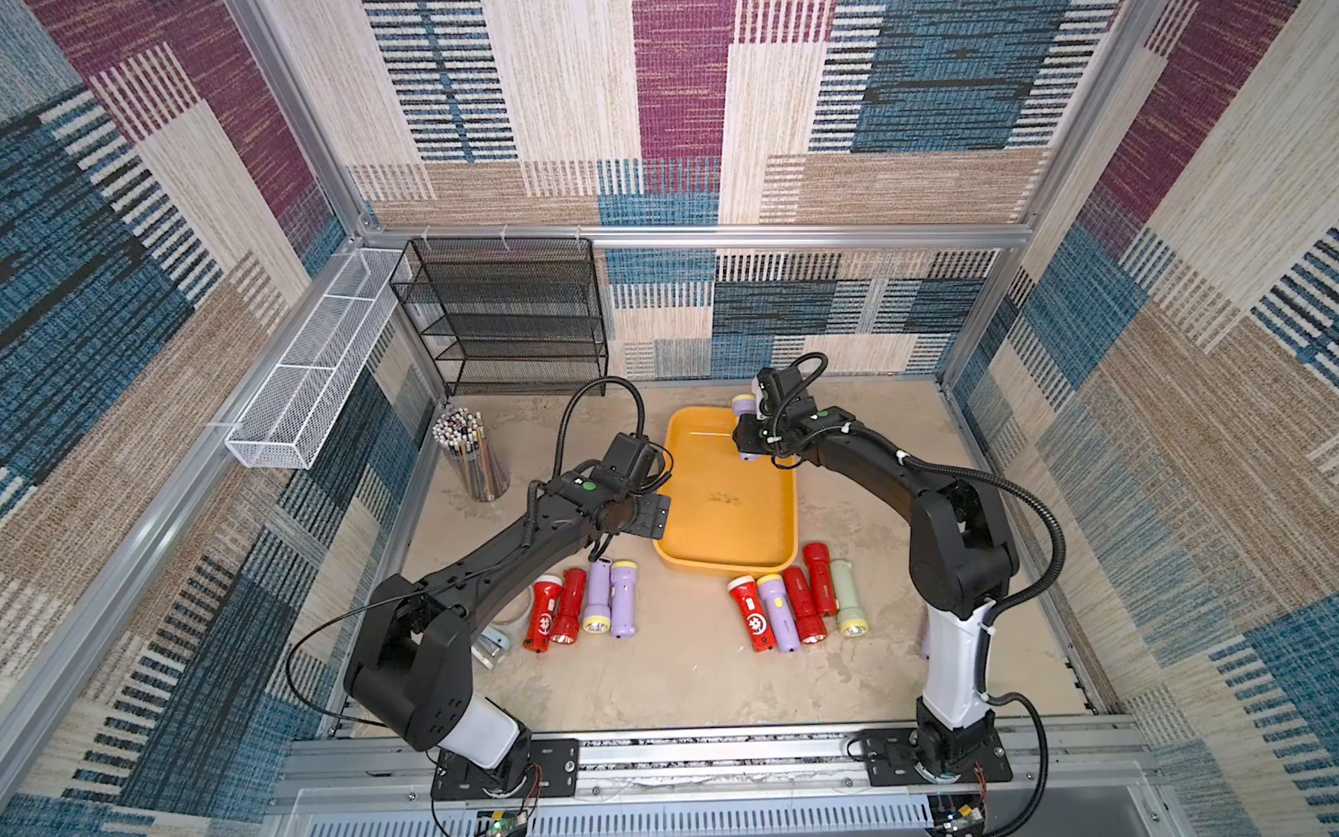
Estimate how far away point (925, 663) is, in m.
0.832
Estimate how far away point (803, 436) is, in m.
0.717
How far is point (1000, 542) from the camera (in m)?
0.546
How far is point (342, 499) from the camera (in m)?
0.901
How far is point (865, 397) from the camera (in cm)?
119.6
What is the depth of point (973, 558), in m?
0.542
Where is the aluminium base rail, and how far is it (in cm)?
(1065, 792), 76.7 cm
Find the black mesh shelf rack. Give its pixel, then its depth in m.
(500, 317), 1.114 m
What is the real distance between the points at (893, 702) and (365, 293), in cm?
108.5
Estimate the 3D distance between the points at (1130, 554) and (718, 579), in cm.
61.4
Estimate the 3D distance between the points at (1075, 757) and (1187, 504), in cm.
39.4
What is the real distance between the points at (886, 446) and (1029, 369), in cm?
55.4
